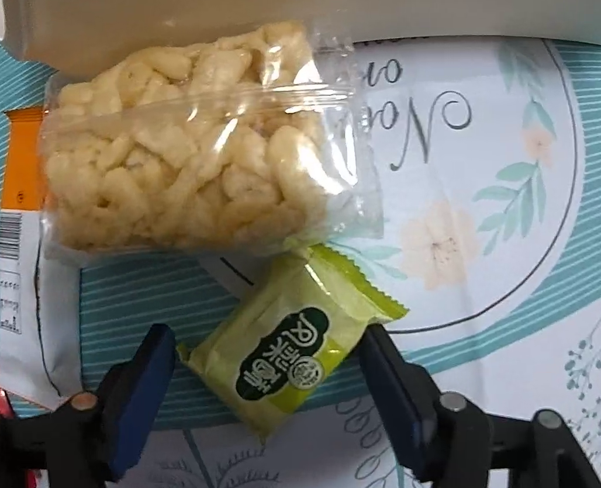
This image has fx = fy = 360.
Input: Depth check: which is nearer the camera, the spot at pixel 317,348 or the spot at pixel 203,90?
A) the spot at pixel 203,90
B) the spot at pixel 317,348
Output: A
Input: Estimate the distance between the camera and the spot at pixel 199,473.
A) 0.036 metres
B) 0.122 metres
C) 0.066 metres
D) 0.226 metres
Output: B
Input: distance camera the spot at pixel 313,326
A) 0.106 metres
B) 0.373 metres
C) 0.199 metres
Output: A
